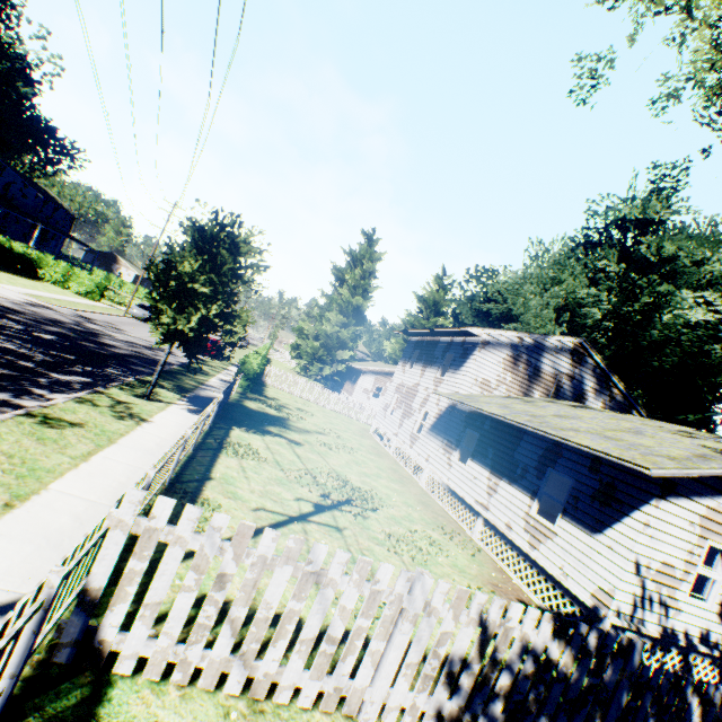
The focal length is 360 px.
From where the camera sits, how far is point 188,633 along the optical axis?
15.2 ft

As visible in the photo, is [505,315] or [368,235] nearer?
[505,315]

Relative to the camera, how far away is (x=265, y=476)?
10.8 meters

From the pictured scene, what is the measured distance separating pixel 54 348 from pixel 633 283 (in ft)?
107

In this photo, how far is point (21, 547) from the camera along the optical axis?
4.71m

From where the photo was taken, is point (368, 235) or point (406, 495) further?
point (368, 235)

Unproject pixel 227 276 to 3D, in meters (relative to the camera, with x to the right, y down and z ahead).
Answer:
(-4.49, -2.82, 12.12)

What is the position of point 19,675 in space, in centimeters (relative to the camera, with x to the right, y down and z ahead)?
(-298, 274, 315)

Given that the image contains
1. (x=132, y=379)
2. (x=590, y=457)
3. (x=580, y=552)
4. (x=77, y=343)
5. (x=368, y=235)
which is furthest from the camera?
(x=368, y=235)

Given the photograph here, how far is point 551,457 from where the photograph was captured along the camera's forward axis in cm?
1146

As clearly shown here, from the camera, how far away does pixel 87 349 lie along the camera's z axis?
1642 cm

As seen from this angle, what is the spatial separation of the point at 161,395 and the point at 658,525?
1587 cm

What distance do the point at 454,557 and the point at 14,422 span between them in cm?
1153

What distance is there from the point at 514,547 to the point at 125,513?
11514mm

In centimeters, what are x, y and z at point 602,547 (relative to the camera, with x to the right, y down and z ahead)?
(600, 463, 895)

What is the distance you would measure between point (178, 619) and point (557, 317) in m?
38.1

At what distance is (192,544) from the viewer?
3865mm

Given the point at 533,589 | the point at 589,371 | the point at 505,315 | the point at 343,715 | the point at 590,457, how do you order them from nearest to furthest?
the point at 343,715 → the point at 590,457 → the point at 533,589 → the point at 589,371 → the point at 505,315

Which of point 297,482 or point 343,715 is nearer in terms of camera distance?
point 343,715

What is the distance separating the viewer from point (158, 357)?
21.8m

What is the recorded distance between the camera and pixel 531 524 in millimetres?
11109

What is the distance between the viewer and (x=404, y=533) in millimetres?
11062

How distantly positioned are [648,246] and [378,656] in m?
39.5
